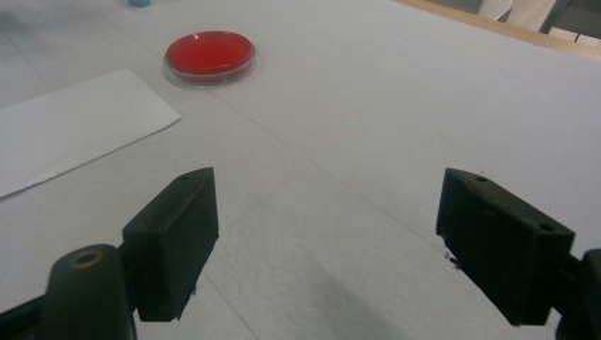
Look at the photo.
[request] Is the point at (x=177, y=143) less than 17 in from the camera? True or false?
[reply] true
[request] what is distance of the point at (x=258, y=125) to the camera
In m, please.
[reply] I'd estimate 0.22 m.
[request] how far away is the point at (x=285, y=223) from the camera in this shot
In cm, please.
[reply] Close to 17 cm.
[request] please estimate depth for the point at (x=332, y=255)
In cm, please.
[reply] Around 15 cm.
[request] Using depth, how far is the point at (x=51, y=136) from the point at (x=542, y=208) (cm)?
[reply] Close to 32 cm.
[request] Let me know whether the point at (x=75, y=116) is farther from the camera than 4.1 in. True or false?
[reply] true
